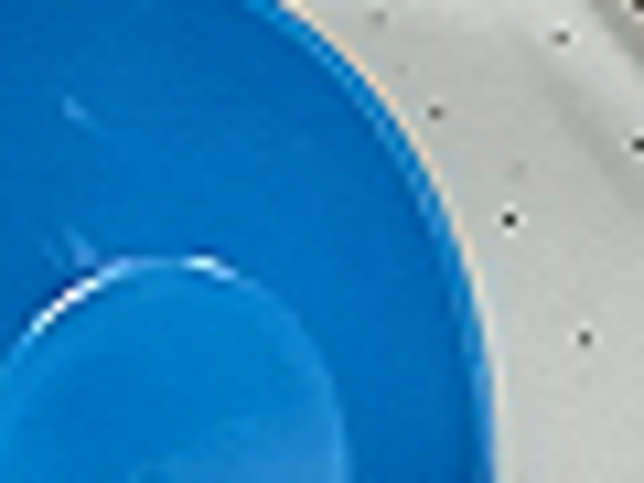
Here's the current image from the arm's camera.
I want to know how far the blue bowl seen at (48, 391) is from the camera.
20.4 cm
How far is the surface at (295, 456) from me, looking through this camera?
17.9 cm
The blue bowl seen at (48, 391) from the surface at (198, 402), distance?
3.7 cm
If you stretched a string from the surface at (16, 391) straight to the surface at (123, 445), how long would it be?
3.0 cm
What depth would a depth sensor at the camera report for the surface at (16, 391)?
20.6 cm
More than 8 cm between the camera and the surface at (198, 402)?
Yes
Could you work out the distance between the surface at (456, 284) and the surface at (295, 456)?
7.8 cm
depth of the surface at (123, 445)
19.4 cm
